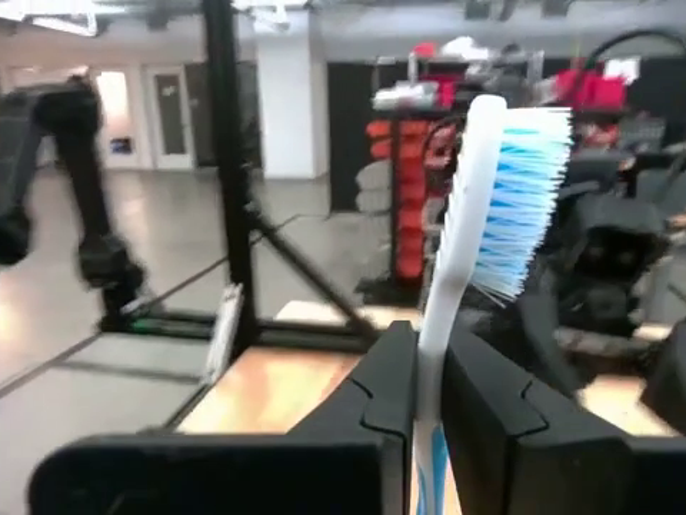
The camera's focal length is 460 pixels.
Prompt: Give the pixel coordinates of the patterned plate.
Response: No patterned plate in view

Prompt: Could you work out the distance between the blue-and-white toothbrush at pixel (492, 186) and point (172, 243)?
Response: 14.8 ft

